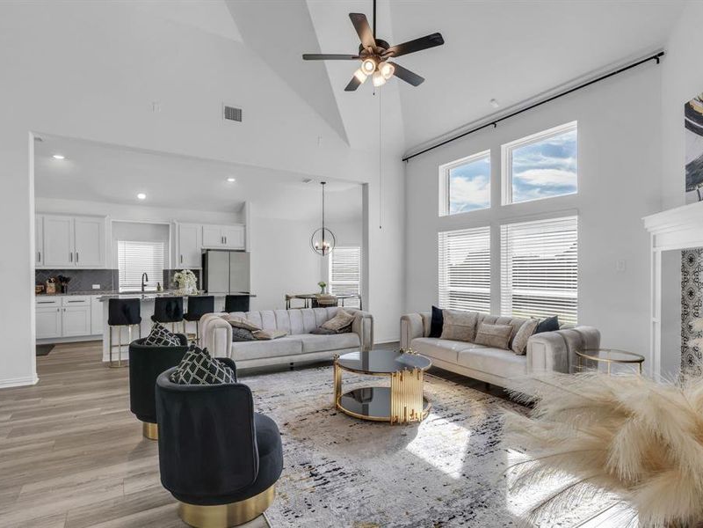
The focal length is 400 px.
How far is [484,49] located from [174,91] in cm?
404

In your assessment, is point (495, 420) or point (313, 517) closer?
point (313, 517)

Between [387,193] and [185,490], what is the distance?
5953 mm

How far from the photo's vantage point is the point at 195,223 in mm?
8525

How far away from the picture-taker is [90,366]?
5590mm

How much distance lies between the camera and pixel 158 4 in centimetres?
508

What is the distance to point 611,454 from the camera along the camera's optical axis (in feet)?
1.24

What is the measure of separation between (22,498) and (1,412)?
189cm

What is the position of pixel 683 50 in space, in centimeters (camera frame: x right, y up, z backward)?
(307, 197, -365)

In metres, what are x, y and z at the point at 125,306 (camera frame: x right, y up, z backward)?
(-3.12, -0.59, -5.62)

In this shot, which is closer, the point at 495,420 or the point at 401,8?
the point at 495,420

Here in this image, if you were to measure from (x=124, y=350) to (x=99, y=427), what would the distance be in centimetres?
290

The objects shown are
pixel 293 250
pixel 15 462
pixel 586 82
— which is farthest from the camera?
pixel 293 250

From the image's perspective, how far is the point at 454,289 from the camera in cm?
653

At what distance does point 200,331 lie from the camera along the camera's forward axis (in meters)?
5.24

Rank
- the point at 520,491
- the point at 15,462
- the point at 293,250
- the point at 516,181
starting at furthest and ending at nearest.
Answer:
the point at 293,250, the point at 516,181, the point at 15,462, the point at 520,491

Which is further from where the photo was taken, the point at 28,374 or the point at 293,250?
the point at 293,250

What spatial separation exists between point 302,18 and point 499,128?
3.04 metres

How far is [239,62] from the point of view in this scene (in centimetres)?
574

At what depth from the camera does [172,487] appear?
2.11 meters

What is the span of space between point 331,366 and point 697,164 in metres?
4.56

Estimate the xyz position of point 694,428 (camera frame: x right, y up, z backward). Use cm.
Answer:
(32, -15, -37)

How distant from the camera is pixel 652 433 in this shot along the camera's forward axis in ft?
1.22
